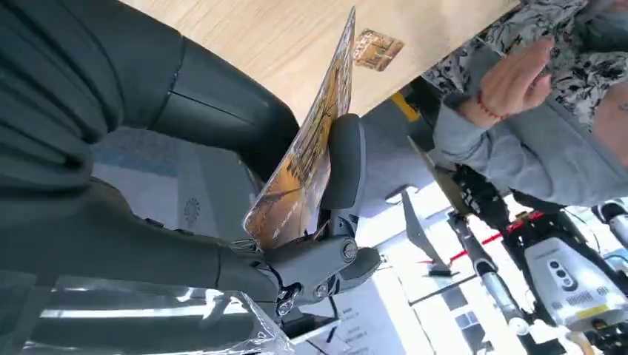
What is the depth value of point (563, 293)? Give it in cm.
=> Estimated at 135.8 cm.
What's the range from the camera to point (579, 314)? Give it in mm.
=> The depth is 1322 mm.
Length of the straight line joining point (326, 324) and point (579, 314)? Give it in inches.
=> Just about 43.2 in.
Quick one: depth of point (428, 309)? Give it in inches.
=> Close to 207.5 in.
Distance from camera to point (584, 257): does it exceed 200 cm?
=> No
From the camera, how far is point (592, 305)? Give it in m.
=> That's 1.303 m.
